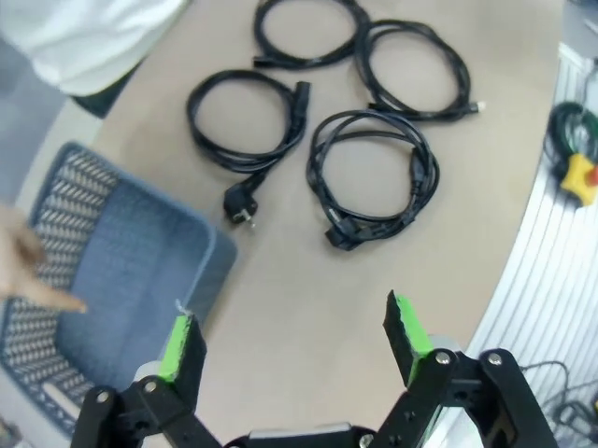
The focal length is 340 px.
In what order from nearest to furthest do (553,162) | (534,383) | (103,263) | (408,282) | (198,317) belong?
(198,317) → (408,282) → (103,263) → (534,383) → (553,162)

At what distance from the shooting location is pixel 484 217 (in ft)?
1.278

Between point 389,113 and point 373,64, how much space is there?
92mm

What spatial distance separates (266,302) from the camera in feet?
1.297

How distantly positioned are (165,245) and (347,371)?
274mm

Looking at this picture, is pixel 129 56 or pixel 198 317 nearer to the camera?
pixel 198 317

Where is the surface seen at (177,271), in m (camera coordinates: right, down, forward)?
(-0.152, 0.053, 0.405)

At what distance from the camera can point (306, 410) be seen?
37.7cm

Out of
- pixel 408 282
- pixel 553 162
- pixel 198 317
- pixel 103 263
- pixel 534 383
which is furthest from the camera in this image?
pixel 553 162

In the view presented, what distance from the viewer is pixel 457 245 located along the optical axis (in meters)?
0.388

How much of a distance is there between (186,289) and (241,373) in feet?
0.409

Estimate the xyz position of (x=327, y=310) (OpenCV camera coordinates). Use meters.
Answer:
(0.033, 0.096, 0.390)

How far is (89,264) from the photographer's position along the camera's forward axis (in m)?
0.413

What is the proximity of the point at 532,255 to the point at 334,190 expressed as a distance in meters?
0.405

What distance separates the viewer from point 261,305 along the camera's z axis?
39.5 centimetres

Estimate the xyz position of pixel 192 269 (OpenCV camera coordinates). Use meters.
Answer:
(-0.133, 0.050, 0.404)

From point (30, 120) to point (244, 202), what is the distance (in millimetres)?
1713

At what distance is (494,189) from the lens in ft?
1.288

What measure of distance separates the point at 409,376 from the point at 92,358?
465 mm

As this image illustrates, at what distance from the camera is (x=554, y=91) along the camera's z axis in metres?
0.404

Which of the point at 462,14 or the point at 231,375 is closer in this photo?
the point at 231,375

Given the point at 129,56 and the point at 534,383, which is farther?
the point at 534,383

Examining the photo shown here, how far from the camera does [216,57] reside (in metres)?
0.440
